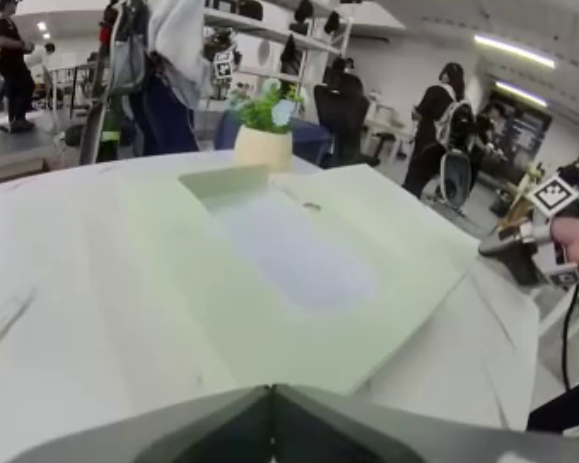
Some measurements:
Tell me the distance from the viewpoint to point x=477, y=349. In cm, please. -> Roughly 23.2cm
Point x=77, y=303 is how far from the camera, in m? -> Roughly 0.173m
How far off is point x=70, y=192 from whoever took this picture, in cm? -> Roughly 32.3cm
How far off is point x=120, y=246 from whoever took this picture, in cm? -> Roughly 24.8cm
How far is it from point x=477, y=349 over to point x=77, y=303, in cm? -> Roughly 40.0cm
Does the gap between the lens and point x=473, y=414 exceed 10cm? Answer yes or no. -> Yes
